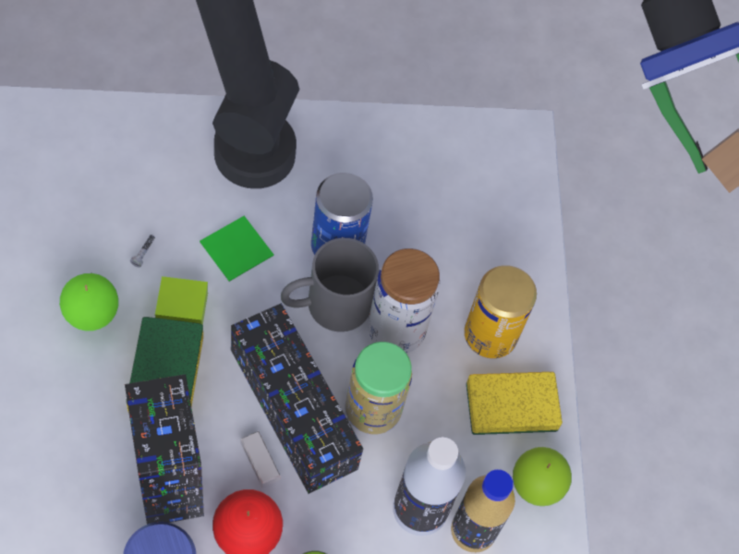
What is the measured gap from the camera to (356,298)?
1.579m

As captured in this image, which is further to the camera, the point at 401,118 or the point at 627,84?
the point at 627,84

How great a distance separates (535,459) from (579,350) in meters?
0.864

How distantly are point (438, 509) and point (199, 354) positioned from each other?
0.338m

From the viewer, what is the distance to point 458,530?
4.974 feet

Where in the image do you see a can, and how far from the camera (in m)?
(341, 210), 1.589 m

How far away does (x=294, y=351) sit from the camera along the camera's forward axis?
155.8 cm

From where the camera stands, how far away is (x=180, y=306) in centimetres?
161.6

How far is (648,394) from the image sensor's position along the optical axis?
2355 mm

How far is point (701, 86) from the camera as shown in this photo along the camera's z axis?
104.86 inches

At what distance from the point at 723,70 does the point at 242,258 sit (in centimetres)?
136.2

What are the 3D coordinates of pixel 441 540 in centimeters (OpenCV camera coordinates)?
(8.0, 29.4, 154.7)

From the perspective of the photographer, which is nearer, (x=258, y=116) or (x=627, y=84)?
(x=258, y=116)

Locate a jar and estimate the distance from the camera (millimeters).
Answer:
(404, 298), 1518 millimeters

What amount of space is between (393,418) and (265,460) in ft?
0.497

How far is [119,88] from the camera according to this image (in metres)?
2.541

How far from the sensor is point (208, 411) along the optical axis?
1592 mm

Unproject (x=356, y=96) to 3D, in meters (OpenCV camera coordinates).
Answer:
(-0.025, -0.336, 2.580)
